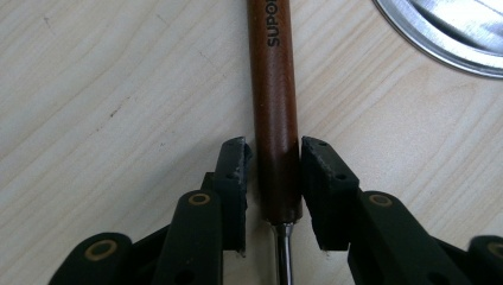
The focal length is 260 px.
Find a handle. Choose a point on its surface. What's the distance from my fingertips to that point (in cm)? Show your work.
Where the fingertips would meet: at (273, 159), depth ~ 11.4 cm
Handle: at (278, 107), depth ~ 9.1 cm
Forward = object depth - fingertip depth = 9.1 - 11.4 = -2.3 cm
Right of the fingertips ~ 0.0 cm
Down from the fingertips ~ -2.0 cm
Distance = sqrt(forward**2 + right**2 + down**2) = sqrt((-2.3)**2 + 0.0**2 + (-2.0)**2) = 3.0 cm
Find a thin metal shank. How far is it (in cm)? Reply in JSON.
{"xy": [285, 254], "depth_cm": 9.0}
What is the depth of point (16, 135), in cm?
11.7
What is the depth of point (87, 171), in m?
0.116
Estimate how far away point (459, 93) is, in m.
0.118
